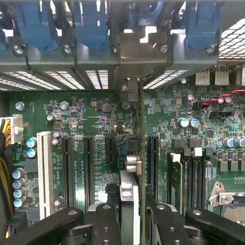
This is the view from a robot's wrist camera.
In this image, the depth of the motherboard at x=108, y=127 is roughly 196 millimetres.
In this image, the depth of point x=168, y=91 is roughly 199 millimetres.
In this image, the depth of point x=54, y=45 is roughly 80 millimetres.
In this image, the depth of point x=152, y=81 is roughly 133 millimetres.
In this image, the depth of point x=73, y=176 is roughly 196 millimetres.
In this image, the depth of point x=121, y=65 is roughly 93 millimetres.
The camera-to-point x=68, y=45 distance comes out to 83 millimetres.
